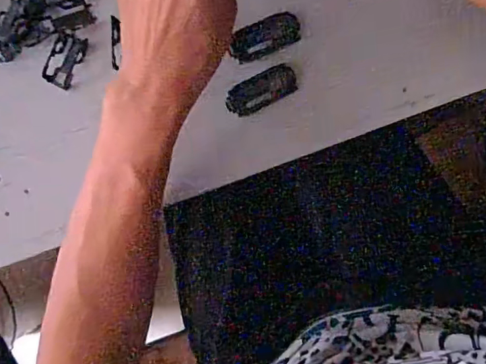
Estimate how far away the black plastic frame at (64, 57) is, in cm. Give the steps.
Endpoints: (76, 34), (53, 85)
True size ~ 4.1 cm
Apparent size = sqrt((76 - 53)**2 + (85 - 34)**2) = 56 px
Focal length ~ 460 px
Distance from the camera = focal length * true size / apparent size = 460 * 4.1 / 56 = 33.7 cm
